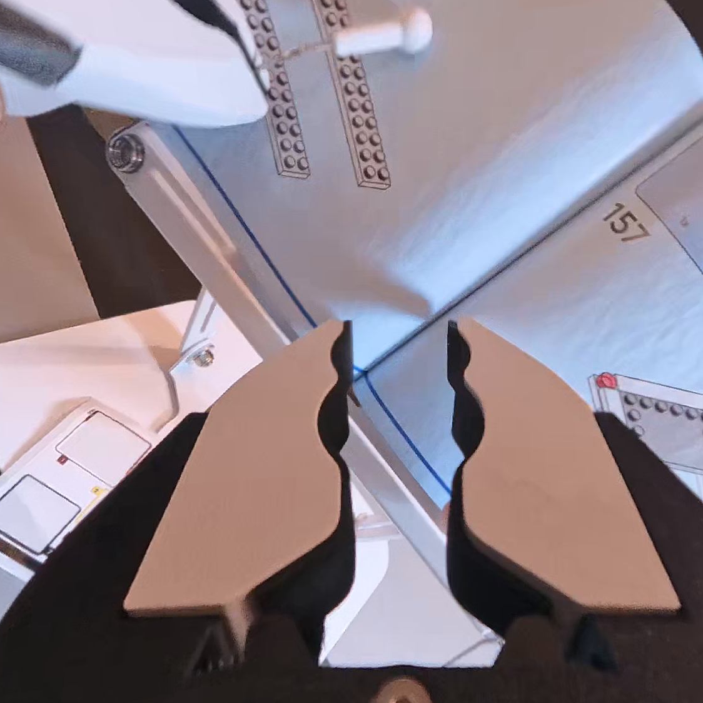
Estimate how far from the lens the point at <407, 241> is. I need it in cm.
The camera is 14.3 cm from the point at <407, 241>.

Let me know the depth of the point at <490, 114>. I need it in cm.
It's 13.5 cm away.

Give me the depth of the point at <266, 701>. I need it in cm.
The camera is 5.1 cm from the point at <266, 701>.

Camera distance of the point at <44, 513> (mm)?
It's 235 mm away.

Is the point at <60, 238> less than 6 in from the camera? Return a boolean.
false

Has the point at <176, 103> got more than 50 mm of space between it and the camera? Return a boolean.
true

